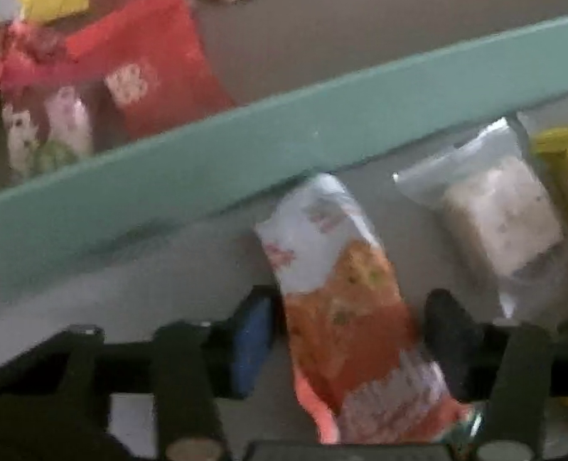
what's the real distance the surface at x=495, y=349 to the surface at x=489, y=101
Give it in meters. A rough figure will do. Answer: roughly 0.11 metres
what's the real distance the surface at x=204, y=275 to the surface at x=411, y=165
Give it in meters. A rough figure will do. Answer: roughly 0.08 metres
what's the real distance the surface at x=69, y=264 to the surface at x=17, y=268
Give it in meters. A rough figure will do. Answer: roughly 0.02 metres
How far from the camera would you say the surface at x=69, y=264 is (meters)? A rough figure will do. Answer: Approximately 0.19 metres.
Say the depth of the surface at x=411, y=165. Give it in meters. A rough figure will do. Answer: That's 0.19 metres.
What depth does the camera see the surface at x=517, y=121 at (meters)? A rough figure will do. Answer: Its depth is about 0.20 metres.
